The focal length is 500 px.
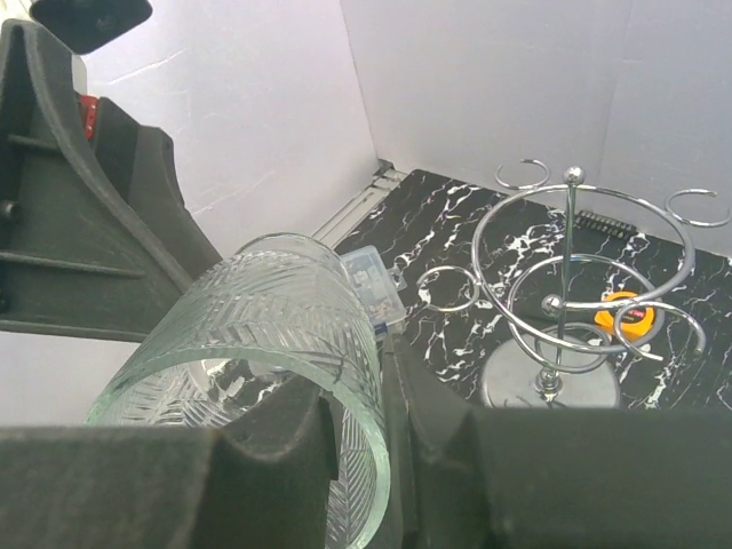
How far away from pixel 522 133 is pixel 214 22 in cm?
42.4

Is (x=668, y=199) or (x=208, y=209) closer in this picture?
(x=668, y=199)

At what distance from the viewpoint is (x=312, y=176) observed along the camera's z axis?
0.829 meters

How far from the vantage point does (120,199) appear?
17.2cm

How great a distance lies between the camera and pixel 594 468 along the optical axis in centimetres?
3.7

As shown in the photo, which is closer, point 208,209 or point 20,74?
point 20,74

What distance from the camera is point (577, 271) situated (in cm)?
64.1

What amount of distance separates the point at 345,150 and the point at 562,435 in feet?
2.831

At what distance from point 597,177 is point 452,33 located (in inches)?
10.67

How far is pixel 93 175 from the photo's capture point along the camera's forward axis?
166mm

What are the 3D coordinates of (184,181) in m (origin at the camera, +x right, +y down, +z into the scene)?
(-0.236, -0.121, 0.647)

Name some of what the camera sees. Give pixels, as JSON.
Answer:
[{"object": "shorter loop-ring stand", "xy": [571, 286]}]

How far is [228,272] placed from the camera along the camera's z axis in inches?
5.82

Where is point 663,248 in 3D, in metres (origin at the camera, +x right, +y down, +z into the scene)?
(0.387, -0.033, 0.637)

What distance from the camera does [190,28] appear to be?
0.579 m

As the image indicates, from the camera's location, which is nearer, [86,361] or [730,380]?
[730,380]

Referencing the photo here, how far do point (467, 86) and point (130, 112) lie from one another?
0.437 metres

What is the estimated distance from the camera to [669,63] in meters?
0.514
